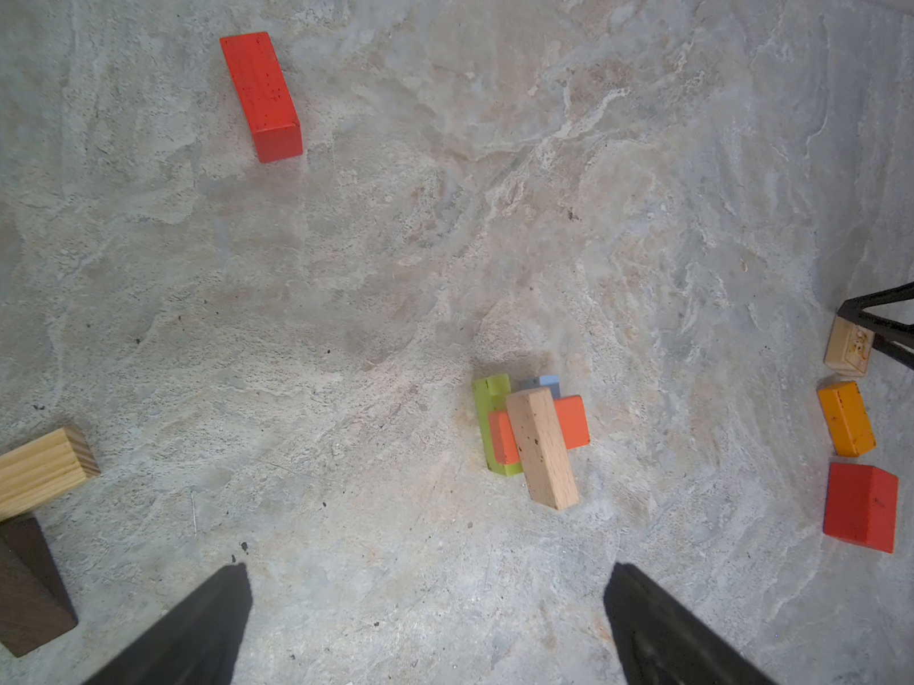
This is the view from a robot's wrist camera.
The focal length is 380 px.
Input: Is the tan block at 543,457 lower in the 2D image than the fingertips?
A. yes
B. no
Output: B
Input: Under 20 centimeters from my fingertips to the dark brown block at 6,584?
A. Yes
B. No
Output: B
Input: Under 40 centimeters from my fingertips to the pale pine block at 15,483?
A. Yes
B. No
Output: A
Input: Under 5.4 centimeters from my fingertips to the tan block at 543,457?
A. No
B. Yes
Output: A
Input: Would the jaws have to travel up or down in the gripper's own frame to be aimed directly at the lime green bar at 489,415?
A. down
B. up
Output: A
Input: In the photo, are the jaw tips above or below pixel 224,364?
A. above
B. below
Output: B
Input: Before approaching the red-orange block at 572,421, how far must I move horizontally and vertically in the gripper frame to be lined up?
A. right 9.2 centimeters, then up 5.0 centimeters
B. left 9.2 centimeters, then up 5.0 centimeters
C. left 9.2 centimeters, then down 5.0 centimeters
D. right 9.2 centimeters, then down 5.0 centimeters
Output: D
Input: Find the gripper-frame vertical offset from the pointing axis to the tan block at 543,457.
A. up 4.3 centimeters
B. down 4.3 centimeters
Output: B
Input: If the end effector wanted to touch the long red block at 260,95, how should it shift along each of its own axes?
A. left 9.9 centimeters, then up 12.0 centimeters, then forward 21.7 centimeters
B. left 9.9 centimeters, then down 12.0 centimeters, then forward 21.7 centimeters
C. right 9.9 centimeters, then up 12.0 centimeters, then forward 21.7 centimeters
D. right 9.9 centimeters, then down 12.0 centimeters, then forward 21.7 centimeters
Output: A
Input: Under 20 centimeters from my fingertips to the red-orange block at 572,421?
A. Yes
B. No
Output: A
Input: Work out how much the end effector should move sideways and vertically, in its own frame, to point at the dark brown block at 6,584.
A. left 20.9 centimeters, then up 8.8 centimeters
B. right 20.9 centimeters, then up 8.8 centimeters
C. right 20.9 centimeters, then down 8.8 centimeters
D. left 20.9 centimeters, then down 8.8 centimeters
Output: D
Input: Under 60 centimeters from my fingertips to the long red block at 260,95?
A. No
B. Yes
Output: B
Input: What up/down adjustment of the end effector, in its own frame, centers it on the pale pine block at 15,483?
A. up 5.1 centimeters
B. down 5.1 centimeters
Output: B
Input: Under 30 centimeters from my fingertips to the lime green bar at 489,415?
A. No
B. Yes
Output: B
